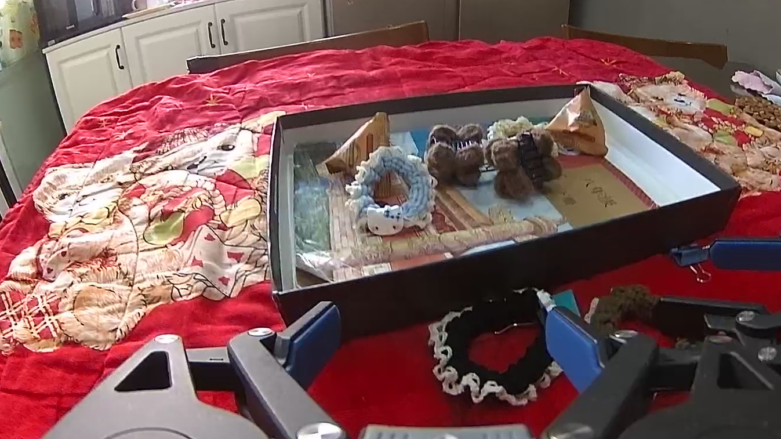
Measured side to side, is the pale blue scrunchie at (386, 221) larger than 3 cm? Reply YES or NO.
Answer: YES.
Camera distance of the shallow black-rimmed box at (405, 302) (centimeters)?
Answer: About 20.8 cm.
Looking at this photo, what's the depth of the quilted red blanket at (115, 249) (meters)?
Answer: About 0.253 m.
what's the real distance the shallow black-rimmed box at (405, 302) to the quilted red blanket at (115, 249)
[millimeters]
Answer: About 234 mm.
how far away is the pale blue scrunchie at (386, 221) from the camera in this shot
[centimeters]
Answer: About 26.7 cm.
